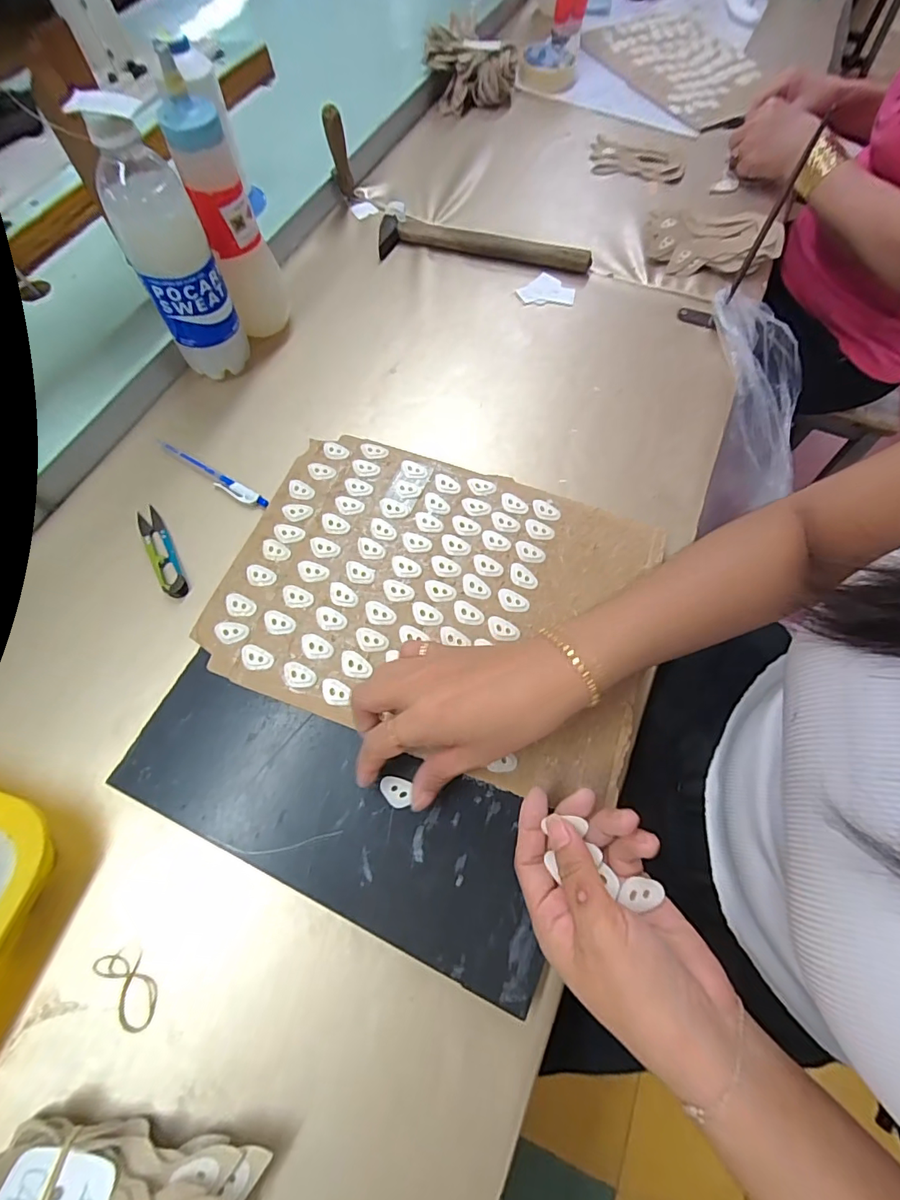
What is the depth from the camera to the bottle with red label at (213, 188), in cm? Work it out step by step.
Opposite edges: (159, 39), (272, 337)
Real size across the view ≈ 28.9 cm
Size in the image = sqrt((272 - 159)^2 + (337 - 39)^2) = 319 px
Focal length ≈ 490 px
Distance = focal length * real size / size in the image = 490 * 28.9 / 319 = 44.4 cm
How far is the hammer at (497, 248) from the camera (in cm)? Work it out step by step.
Opposite edges: (378, 236), (590, 252)
Real size across the view ≈ 25.8 cm
Size in the image = sqrt((590 - 378)^2 + (252 - 236)^2) = 213 px
Distance = focal length * real size / size in the image = 490 * 25.8 / 213 = 59.4 cm
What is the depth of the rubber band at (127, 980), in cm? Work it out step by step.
Opposite edges: (107, 954), (146, 1030)
Real size across the view ≈ 5.3 cm
Size in the image = sqrt((146 - 107)^2 + (1030 - 954)^2) = 85 px
Distance = focal length * real size / size in the image = 490 * 5.3 / 85 = 30.6 cm
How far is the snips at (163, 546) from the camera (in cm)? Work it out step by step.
Opposite edges: (149, 506), (184, 598)
Real size across the view ≈ 8.4 cm
Size in the image = sqrt((184 - 149)^2 + (598 - 506)^2) = 98 px
Distance = focal length * real size / size in the image = 490 * 8.4 / 98 = 42.0 cm
